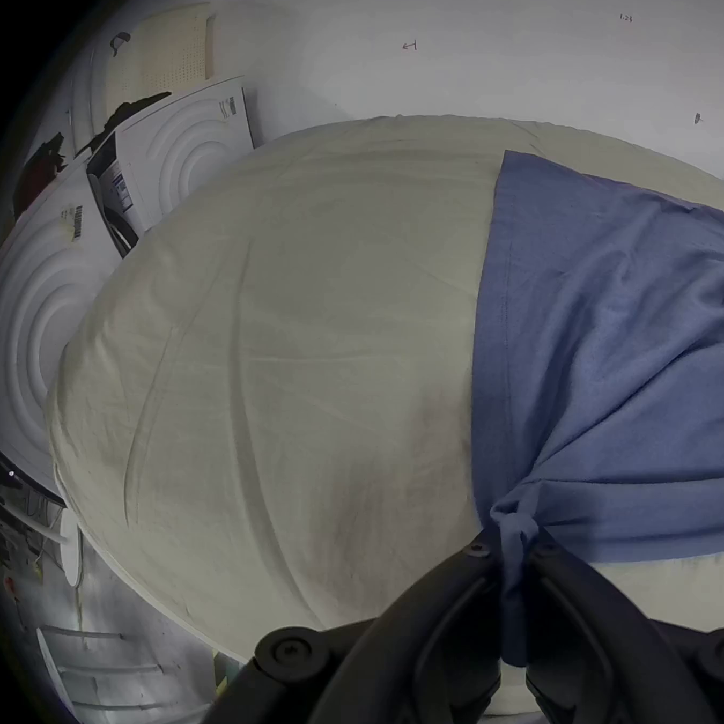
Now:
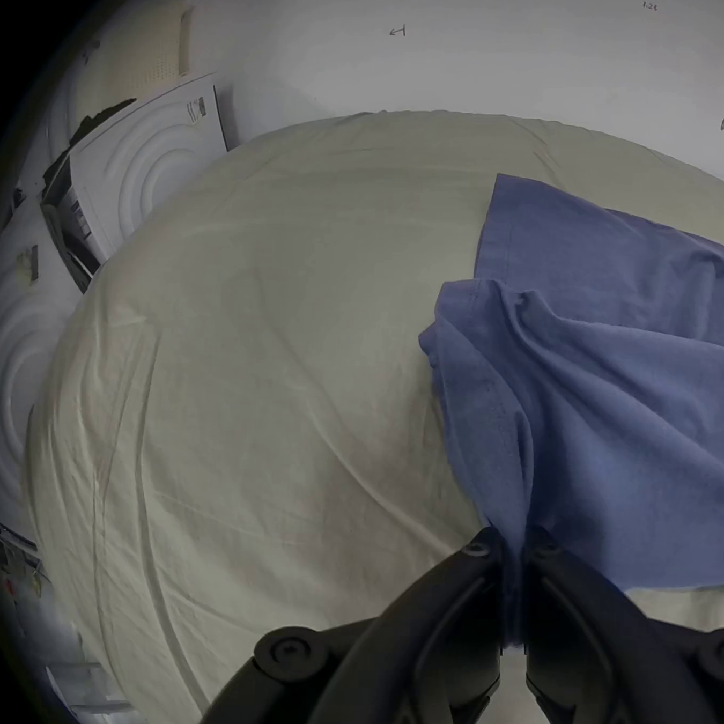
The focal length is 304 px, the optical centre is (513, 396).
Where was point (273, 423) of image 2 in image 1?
[369, 255]
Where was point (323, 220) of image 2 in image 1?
[383, 175]
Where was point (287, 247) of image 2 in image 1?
[361, 188]
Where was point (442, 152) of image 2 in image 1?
[460, 142]
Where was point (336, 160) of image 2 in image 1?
[377, 146]
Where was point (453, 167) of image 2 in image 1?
[471, 150]
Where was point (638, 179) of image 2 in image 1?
[612, 160]
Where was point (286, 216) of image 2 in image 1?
[352, 175]
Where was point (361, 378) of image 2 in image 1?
[429, 235]
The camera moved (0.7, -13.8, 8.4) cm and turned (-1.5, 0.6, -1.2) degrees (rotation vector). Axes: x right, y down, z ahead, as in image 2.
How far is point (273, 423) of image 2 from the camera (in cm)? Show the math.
In image 1: (369, 255)
Lens distortion: too large to triangulate
Depth ≈ 12.6 cm
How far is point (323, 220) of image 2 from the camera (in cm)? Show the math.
In image 1: (383, 175)
Lens distortion: too large to triangulate
Depth ≈ 20.9 cm
